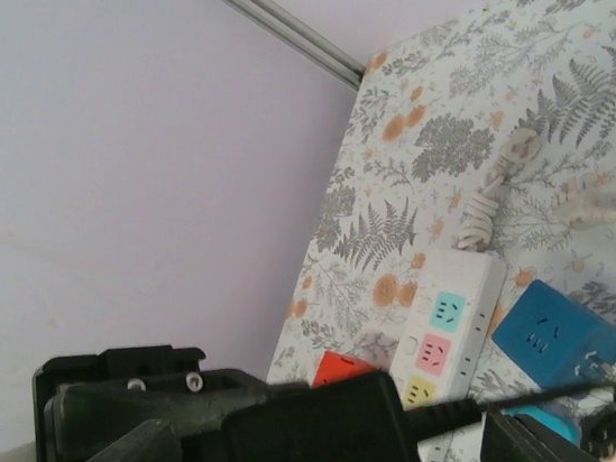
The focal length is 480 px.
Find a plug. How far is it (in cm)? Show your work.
Position in the image: (554, 336)
Endpoints: (514, 307), (603, 375)
Span in pixels = sqrt((603 - 514)**2 + (375 - 307)**2) = 112 px
Physical span ~ 7.7 cm
Depth = focal length * physical span / span in pixels = 480 * 7.7 / 112 = 33.0 cm
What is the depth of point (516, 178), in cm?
47.4
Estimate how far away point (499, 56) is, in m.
0.545
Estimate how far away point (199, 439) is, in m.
0.179
